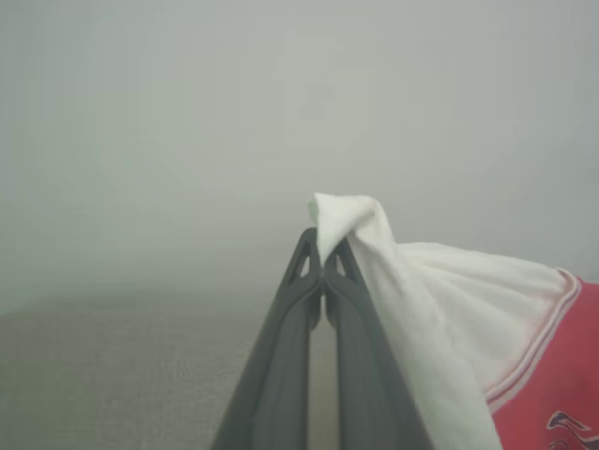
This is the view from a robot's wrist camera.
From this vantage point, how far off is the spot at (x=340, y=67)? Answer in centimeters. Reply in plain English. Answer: 40.4 centimetres, roughly.
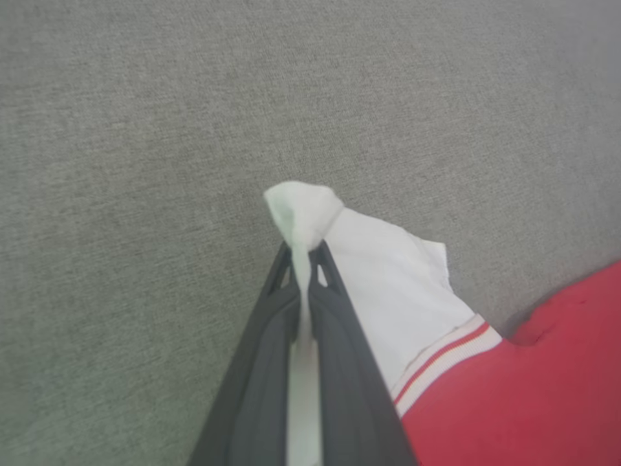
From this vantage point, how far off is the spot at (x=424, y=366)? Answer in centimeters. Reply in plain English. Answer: 16.7 centimetres, roughly.
